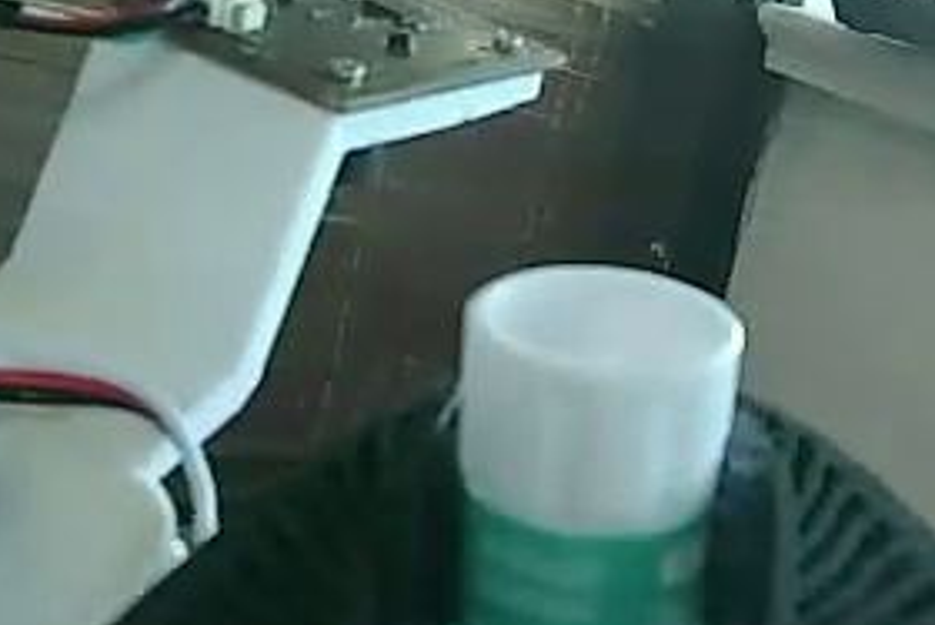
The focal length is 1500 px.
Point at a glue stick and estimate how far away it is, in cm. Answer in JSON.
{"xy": [599, 372], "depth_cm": 10.8}
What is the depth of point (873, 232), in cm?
68.1
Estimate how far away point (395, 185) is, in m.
0.692
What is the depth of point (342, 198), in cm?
68.0
